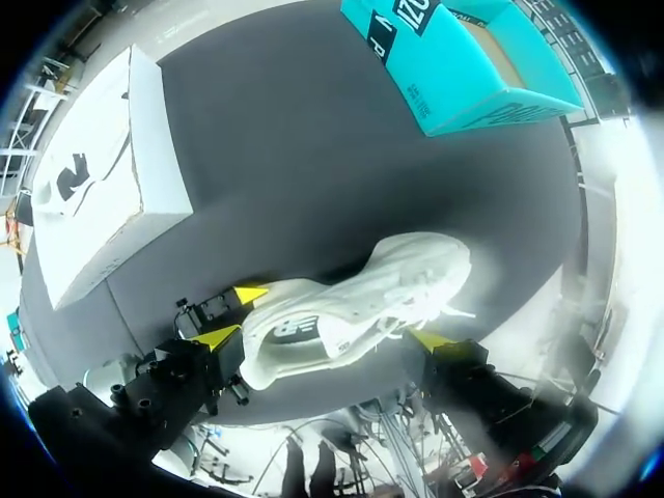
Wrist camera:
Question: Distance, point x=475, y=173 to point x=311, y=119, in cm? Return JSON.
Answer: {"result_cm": 24.9}

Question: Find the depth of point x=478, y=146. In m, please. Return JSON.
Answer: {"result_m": 0.252}

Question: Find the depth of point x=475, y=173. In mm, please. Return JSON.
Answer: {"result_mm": 259}

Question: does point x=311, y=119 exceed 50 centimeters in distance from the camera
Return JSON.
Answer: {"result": false}

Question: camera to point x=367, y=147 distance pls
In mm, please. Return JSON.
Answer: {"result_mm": 244}

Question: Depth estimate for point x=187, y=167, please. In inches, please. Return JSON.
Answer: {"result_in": 9.1}

